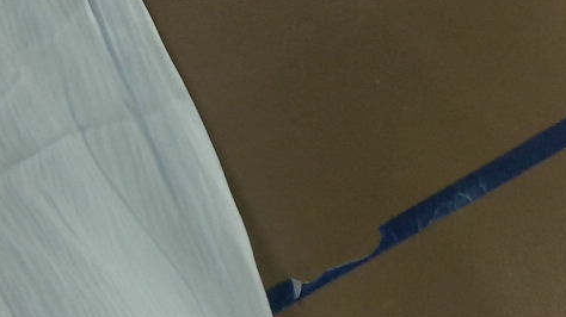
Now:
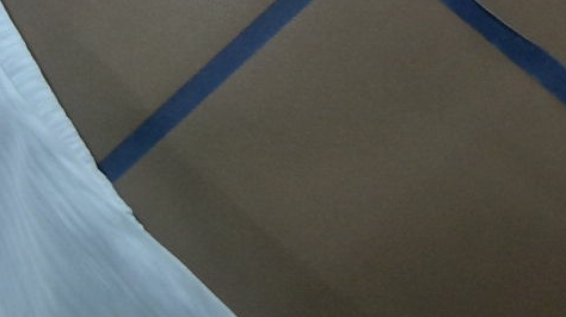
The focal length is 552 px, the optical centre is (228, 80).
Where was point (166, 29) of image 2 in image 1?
out of view
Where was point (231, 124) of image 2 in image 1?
out of view
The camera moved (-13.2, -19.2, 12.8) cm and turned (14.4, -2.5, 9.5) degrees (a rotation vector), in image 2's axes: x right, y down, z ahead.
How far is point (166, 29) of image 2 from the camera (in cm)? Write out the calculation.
Match in image 1: out of view, so can't triangulate
Depth: about 21.9 cm
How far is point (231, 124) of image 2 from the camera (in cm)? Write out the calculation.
Match in image 1: out of view, so can't triangulate
Depth: about 20.3 cm
